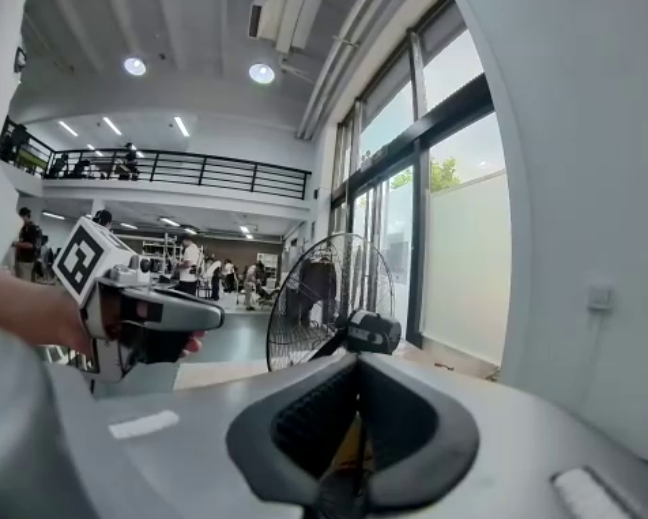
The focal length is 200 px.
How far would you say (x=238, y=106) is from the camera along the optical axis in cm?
432.3

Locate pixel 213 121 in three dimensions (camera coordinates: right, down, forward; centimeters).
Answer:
(-288.3, -336.5, 435.7)

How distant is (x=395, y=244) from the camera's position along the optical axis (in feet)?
6.663

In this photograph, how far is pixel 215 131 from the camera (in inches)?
174.12

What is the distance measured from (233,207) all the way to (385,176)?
377.7 cm

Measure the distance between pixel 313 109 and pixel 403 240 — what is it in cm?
380.2

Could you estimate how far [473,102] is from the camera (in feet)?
3.060

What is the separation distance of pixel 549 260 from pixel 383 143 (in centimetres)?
230.5

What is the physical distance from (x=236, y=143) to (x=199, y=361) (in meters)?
4.730

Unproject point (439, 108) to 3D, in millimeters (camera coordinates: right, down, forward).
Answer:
(886, -1232, 1252)

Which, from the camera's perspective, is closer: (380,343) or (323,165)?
(380,343)

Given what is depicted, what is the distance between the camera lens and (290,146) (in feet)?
15.956

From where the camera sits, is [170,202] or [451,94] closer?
[451,94]

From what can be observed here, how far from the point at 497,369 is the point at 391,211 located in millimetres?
1767

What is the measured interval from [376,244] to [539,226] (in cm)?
185.2

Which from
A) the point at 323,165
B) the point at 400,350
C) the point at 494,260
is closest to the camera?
the point at 494,260

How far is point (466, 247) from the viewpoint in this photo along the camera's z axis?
3.868 feet

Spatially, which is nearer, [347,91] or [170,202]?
[347,91]

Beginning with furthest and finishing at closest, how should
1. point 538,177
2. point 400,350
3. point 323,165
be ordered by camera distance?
point 323,165 > point 400,350 > point 538,177

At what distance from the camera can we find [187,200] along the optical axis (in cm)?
445.2

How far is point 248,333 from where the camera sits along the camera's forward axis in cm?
342.0

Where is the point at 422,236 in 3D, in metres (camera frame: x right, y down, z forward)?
(0.827, -0.195, 1.589)

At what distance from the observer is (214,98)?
4.136 m
